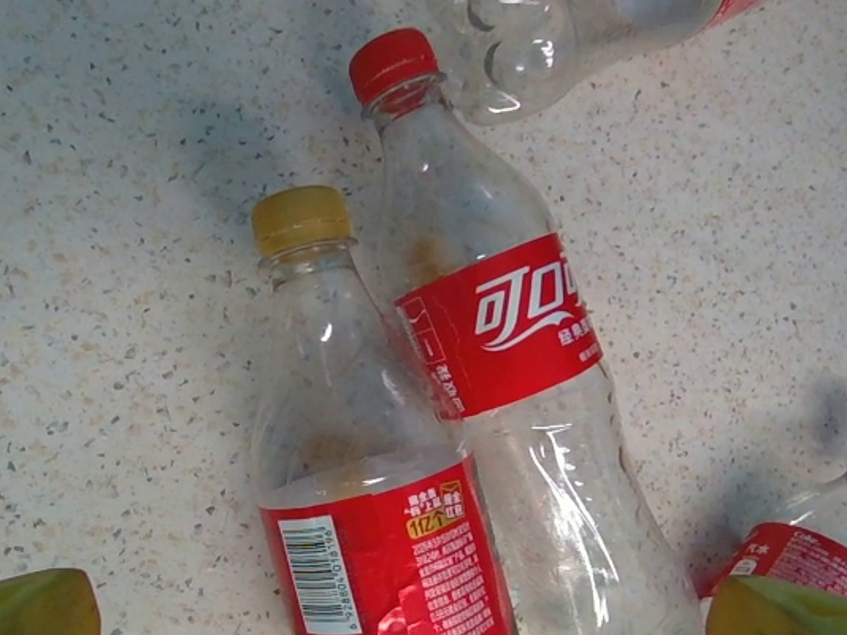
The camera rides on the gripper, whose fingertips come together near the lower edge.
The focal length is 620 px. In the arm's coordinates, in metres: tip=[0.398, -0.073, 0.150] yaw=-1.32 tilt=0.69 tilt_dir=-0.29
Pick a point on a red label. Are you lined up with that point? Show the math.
Red label: at (389, 575)
Going straight down, the gripper lands at: (280, 530)
Offset right in the picture ≈ 0.026 m
Offset up in the picture ≈ -0.010 m
Picture right, in the arm's axes = (cos(yaw), sin(yaw)) = (cos(-1.32), sin(-1.32)) = (0.248, -0.969)
Picture up, in the arm's axes = (-sin(yaw), cos(yaw)) = (0.969, 0.248)
Move = offset right × picture right + offset up × picture up = 0.026 × (0.248, -0.969) + (-0.010) × (0.969, 0.248) = (-0.003, -0.028) m
New position = tip + move = (0.398, -0.073) + (-0.003, -0.028) = (0.395, -0.101) m
Distance to move = √((-0.003)² + (-0.028)²) = 0.028 m
Lined up (within 0.02 m)? 0.028 ≥ 0.02, so no
